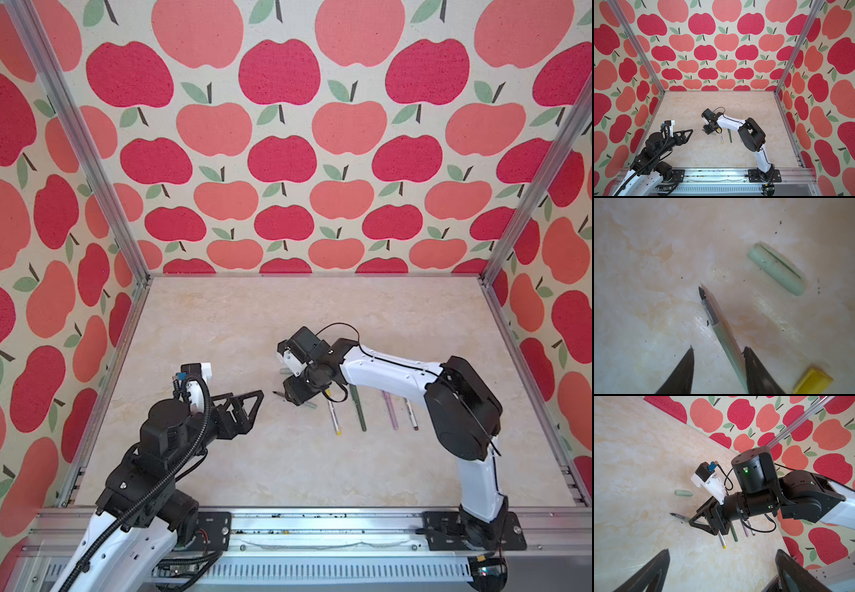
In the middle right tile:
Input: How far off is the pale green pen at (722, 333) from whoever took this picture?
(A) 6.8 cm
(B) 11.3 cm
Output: B
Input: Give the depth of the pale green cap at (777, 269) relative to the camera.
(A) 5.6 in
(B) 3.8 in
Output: B
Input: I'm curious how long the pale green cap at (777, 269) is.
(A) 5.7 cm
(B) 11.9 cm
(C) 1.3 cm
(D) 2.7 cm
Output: A
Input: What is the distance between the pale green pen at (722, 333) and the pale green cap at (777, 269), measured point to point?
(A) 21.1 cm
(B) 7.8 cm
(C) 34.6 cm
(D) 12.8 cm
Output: B
